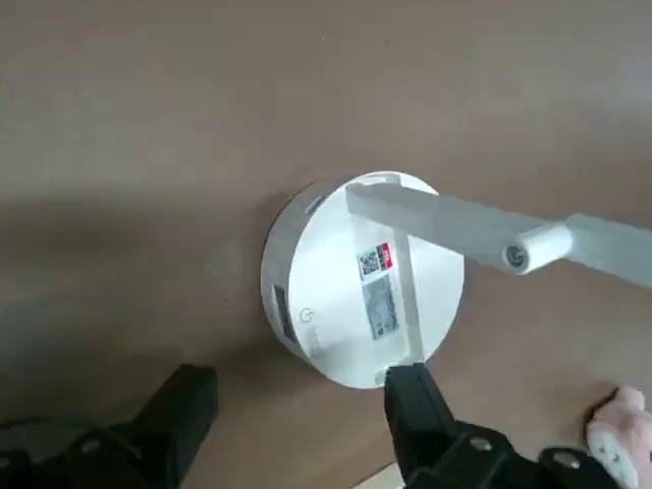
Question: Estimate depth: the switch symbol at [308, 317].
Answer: 18.7 cm

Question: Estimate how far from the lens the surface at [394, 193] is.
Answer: 17.3 cm

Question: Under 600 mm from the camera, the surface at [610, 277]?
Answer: Yes

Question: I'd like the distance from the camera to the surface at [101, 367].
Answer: 17.7 cm

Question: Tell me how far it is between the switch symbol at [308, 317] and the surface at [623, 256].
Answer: 12.4 cm

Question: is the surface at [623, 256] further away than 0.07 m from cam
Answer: Yes

